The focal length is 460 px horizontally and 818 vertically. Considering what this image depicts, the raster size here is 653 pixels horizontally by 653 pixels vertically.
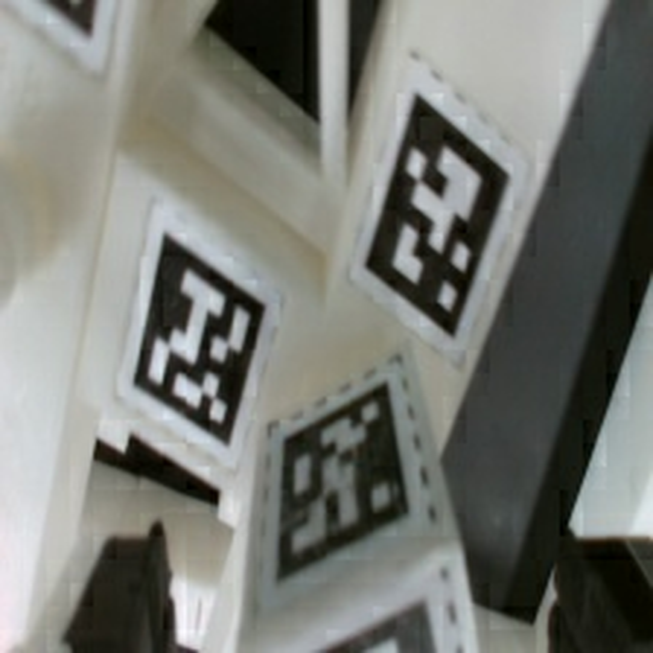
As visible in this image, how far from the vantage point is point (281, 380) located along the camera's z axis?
0.333ft

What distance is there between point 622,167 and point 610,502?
0.274 feet

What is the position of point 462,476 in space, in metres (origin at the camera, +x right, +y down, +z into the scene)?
(0.061, 0.041, 0.216)

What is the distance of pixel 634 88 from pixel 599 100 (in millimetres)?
13

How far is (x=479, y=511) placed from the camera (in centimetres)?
22.0

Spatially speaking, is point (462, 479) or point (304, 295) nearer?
point (304, 295)

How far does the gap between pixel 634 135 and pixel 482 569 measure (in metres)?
0.13

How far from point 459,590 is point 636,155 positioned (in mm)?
165

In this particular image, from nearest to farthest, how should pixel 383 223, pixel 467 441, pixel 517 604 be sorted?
pixel 383 223 < pixel 467 441 < pixel 517 604

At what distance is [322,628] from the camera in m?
0.06

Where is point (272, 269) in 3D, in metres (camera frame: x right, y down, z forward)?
(-0.012, -0.006, 0.097)

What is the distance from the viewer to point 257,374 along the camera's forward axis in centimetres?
10.1

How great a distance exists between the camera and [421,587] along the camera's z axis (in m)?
0.06

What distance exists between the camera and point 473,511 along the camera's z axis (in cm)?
22.0

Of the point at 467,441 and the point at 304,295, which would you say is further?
the point at 467,441

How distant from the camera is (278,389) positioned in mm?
102

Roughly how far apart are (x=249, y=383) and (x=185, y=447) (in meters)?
0.02

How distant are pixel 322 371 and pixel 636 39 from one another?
14.9 centimetres

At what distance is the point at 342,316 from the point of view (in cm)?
10.0

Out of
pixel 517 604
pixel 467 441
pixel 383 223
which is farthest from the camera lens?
pixel 517 604

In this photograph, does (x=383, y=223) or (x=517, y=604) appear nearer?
(x=383, y=223)

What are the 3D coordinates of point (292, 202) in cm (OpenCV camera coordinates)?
(-0.9, -1.5, 10.4)

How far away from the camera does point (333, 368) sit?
0.333 feet
